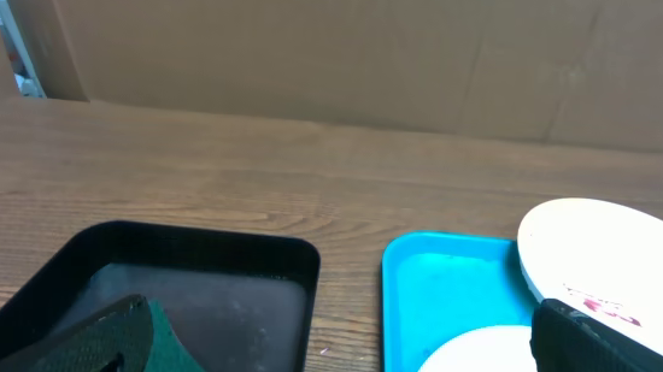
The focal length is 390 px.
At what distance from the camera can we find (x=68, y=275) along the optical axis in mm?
298

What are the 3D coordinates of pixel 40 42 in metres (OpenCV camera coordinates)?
(-0.451, -0.223, 0.611)

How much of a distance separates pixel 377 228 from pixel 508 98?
31.8cm

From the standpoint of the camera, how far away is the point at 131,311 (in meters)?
0.089

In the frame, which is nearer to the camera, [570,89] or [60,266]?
[60,266]

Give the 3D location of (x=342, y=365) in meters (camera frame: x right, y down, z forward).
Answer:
(0.008, 0.122, 0.268)

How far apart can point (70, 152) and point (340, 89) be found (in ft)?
1.206

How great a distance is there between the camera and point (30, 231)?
36.7 centimetres

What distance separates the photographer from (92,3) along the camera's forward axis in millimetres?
566

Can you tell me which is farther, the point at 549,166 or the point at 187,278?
the point at 549,166

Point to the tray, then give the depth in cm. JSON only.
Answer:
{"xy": [450, 285], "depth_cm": 33.1}

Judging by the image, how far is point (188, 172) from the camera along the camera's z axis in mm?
468

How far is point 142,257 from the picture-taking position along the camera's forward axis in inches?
13.06

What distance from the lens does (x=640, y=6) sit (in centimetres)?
47.3

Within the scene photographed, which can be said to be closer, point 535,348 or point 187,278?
point 535,348

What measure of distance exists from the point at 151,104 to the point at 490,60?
20.88 inches

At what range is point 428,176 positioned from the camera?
49.2cm

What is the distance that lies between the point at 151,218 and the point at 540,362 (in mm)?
377
